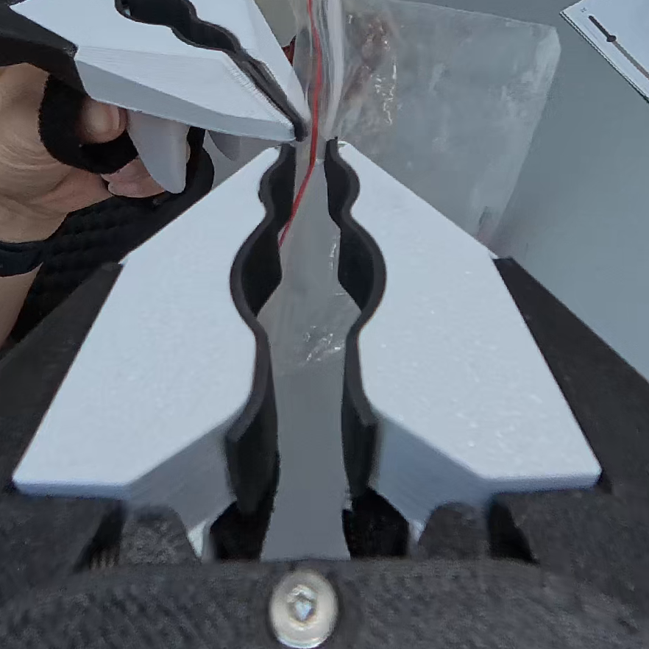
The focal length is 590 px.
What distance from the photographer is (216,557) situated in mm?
289

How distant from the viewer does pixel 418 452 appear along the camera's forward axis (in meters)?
0.072

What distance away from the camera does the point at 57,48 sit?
0.478 feet

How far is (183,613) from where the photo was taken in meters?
0.056

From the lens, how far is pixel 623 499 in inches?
2.68

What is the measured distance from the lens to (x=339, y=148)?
12.4 cm
